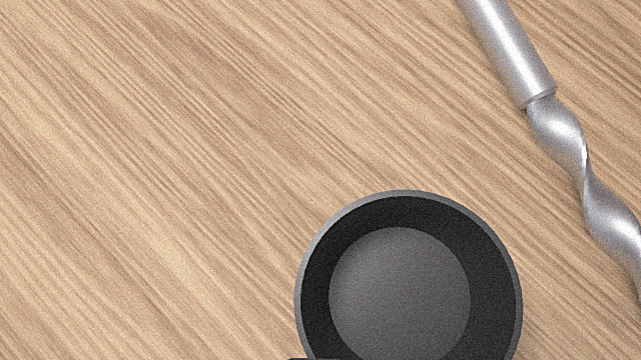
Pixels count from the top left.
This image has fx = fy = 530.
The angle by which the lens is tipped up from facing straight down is 12 deg.
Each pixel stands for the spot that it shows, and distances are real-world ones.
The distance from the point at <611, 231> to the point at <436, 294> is 0.050 m.
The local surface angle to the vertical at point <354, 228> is 15 deg.
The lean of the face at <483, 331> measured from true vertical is 14 deg.
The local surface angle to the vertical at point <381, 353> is 90 deg.
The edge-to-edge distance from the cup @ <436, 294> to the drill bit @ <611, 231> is 0.033 m.
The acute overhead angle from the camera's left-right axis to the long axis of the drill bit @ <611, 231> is 65 deg.
